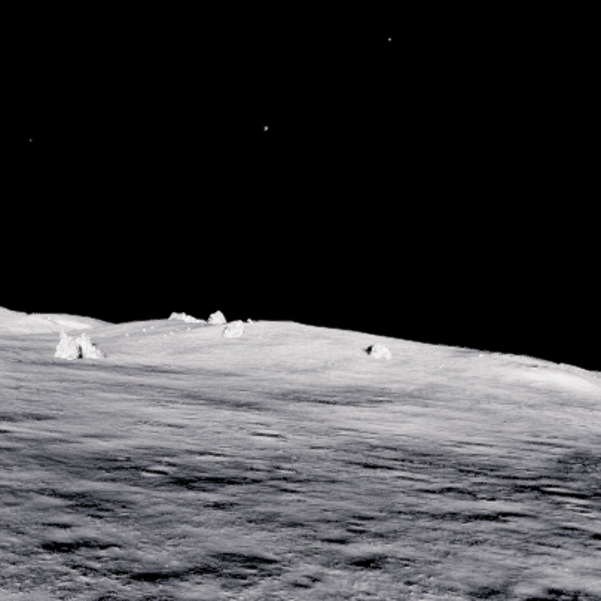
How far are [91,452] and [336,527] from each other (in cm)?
911

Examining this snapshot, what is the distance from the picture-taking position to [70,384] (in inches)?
1346

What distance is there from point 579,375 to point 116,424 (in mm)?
73725

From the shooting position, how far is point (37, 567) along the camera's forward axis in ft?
24.9

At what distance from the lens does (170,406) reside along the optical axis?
28.5 m

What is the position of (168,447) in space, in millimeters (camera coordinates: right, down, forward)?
(-5118, 5716, 17929)

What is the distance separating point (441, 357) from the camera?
7886 centimetres

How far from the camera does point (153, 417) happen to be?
24.4 meters

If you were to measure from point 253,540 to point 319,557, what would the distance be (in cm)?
140

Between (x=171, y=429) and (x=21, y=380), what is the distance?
1906 centimetres

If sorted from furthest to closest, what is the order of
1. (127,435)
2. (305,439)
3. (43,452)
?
(305,439) > (127,435) > (43,452)

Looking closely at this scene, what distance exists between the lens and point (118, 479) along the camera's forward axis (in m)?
13.0

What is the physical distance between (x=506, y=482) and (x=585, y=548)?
6.37 meters

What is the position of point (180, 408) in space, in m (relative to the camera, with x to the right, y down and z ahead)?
(-7.34, 6.66, 28.30)

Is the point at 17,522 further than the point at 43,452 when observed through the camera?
No

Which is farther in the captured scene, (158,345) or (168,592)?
(158,345)

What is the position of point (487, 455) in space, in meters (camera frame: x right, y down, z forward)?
(8.81, 7.55, 23.61)

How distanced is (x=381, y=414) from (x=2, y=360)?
3731cm

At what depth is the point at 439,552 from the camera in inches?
412

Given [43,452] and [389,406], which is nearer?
[43,452]

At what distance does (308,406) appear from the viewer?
34821mm

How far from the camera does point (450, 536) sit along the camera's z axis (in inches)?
456

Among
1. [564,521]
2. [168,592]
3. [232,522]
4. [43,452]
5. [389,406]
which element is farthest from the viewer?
[389,406]
